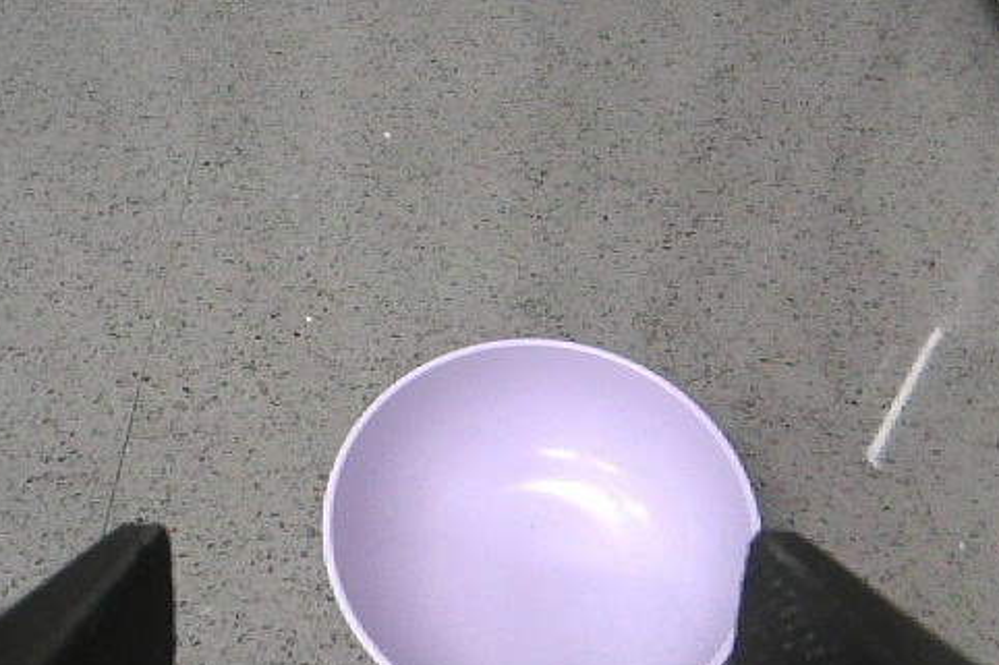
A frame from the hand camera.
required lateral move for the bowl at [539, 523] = right
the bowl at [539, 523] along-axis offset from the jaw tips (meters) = 0.216
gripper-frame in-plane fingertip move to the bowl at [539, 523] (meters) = right: 0.030, then down: 0.118
